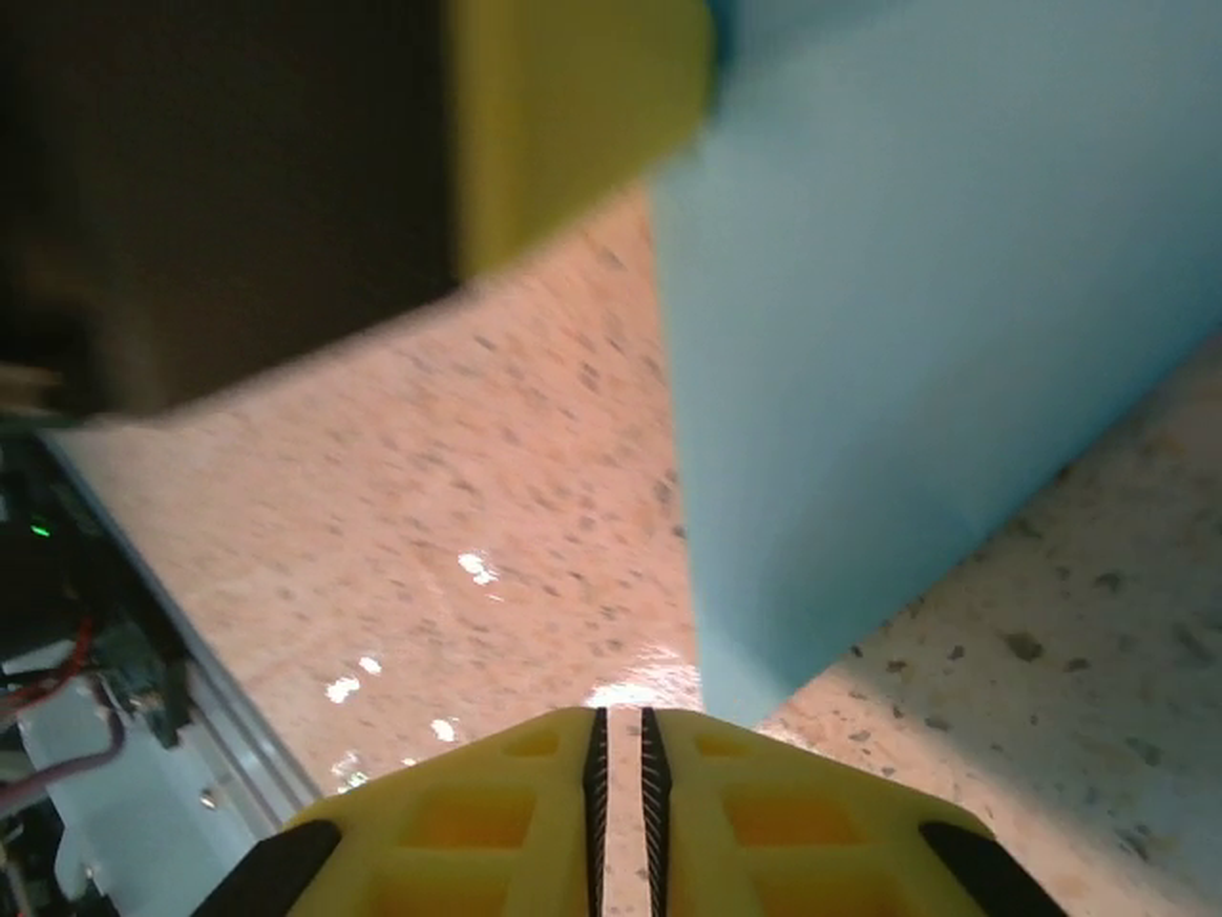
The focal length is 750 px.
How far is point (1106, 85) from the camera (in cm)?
6.6
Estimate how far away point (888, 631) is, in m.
0.095
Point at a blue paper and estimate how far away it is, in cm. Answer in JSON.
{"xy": [940, 224], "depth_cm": 7.8}
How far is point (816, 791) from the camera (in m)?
0.069
